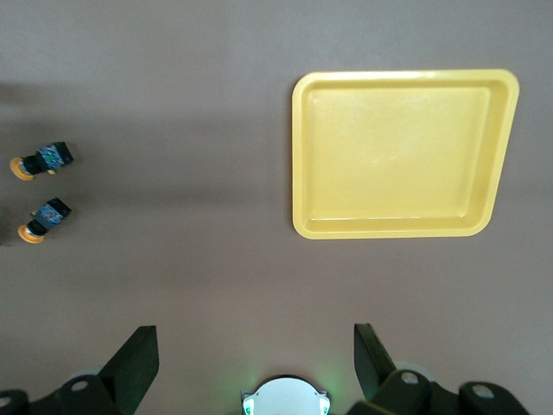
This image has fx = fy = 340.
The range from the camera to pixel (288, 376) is 28.0 inches.
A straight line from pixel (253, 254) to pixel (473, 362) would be 20.8 inches long.
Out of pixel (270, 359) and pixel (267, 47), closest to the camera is pixel (267, 47).
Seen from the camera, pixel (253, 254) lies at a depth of 23.9 inches.
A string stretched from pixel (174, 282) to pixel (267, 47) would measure 17.2 inches.
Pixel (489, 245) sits 23.8 inches from the camera.
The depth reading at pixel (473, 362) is 27.7 inches.
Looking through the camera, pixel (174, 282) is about 24.7 inches away.
